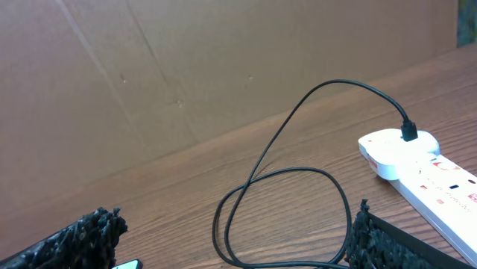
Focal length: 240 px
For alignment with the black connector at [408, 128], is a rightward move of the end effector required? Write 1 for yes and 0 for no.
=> 1
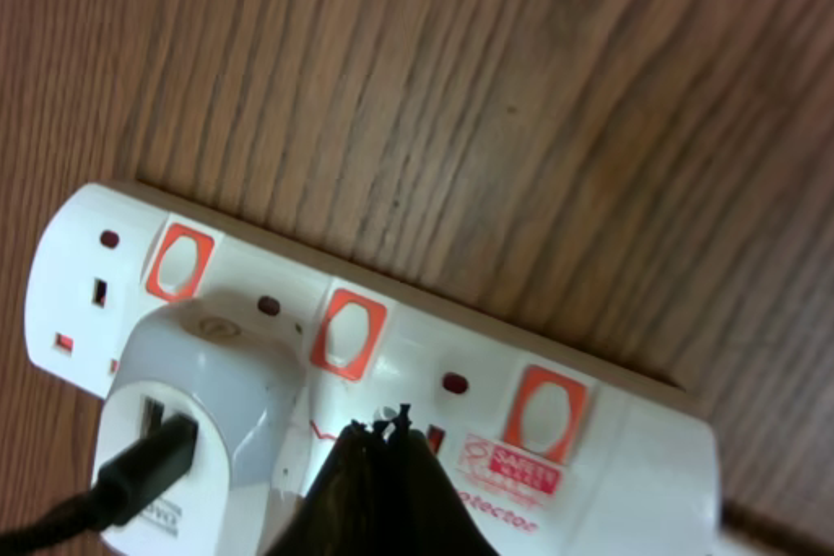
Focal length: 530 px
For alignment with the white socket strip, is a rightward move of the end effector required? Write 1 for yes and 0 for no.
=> 1
